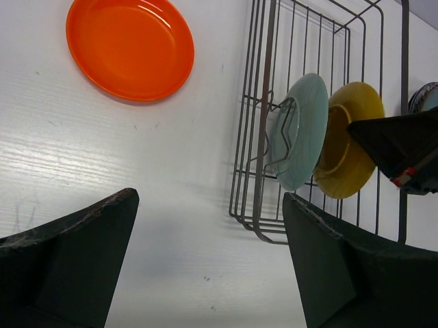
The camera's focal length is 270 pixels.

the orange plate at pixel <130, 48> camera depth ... 333 mm
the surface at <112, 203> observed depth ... 119 mm
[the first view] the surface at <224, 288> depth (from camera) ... 366 mm
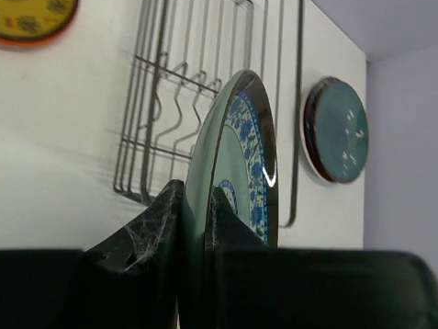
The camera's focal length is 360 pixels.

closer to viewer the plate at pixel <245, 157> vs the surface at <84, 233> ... the plate at pixel <245, 157>
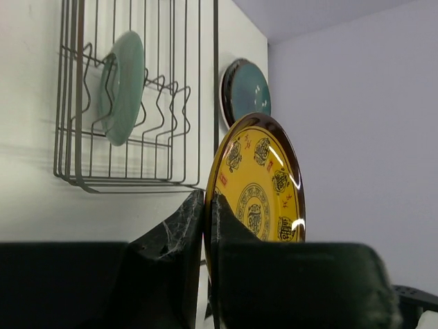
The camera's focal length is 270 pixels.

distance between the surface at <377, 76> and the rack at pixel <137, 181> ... 752 mm
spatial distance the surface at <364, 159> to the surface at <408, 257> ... 284 mm
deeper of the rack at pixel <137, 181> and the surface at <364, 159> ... the surface at <364, 159>
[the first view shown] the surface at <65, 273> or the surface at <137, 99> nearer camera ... the surface at <65, 273>
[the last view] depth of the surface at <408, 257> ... 717 mm
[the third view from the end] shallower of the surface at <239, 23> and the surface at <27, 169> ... the surface at <27, 169>
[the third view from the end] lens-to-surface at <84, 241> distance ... 94 mm
